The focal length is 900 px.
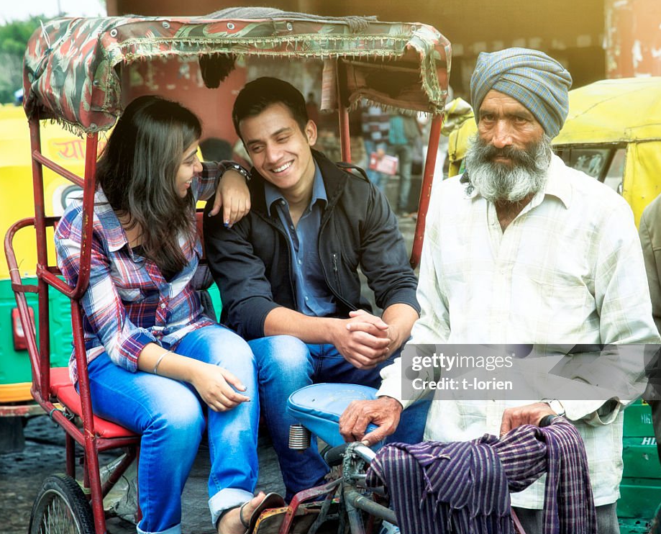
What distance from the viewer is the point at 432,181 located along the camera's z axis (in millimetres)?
3618

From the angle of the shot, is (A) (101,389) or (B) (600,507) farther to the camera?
(A) (101,389)

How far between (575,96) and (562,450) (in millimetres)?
3586

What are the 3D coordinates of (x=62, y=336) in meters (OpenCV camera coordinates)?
(-1.56, 0.40, 5.24)

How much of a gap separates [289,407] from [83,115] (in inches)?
42.4

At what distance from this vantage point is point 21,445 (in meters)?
5.49

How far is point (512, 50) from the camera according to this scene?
2.41 m

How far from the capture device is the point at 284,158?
327 cm

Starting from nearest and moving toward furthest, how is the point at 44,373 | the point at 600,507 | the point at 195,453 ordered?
the point at 600,507
the point at 195,453
the point at 44,373

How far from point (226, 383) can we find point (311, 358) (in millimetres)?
489

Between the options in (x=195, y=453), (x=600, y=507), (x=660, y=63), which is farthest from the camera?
(x=660, y=63)

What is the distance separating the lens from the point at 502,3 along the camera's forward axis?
10.4 m

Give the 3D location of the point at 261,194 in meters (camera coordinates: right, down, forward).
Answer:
(-0.26, -0.27, 3.38)

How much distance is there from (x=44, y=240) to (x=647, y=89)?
3.25 metres

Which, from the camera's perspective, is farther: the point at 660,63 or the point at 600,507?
the point at 660,63

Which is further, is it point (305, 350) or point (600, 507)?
point (305, 350)

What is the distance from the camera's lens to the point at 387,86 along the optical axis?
3.85 m

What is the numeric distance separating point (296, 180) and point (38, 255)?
3.35ft

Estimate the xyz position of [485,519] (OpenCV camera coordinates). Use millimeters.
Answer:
(325, 531, 1891)

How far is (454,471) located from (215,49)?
61.6 inches

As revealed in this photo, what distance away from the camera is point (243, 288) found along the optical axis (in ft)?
10.4

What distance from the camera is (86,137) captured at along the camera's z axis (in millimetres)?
2846

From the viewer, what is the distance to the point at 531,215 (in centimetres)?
236
